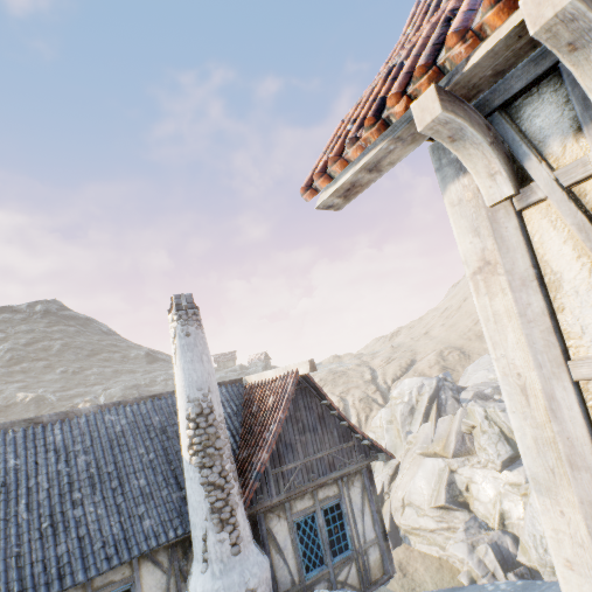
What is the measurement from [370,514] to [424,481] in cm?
2369

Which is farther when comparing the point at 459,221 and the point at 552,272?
the point at 459,221

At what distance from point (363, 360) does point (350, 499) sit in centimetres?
6186

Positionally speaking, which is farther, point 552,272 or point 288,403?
point 288,403

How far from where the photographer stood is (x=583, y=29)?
1.53 m

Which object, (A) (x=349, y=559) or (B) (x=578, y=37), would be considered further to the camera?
(A) (x=349, y=559)

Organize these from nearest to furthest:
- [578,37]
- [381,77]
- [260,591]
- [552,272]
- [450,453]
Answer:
[578,37] < [552,272] < [381,77] < [260,591] < [450,453]

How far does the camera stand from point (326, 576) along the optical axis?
28.6 ft

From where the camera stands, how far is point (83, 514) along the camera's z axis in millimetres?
7119

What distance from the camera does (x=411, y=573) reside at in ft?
80.9

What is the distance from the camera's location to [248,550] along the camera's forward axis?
23.8 ft

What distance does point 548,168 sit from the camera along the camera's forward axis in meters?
1.91

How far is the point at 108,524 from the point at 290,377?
506cm

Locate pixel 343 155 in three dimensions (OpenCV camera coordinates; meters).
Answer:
(0.30, -0.88, 2.47)

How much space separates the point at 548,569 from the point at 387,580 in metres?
18.3

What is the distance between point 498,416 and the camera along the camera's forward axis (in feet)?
97.6

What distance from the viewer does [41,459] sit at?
25.6ft

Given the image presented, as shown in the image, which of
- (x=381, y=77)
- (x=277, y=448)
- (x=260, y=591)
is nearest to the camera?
(x=381, y=77)

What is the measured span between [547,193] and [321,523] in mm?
9457

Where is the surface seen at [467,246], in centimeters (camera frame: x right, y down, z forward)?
(103, -29, 235)

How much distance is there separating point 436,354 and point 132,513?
54.4m

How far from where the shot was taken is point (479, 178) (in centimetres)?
211

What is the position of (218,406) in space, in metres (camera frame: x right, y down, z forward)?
(-1.71, 2.46, 8.00)
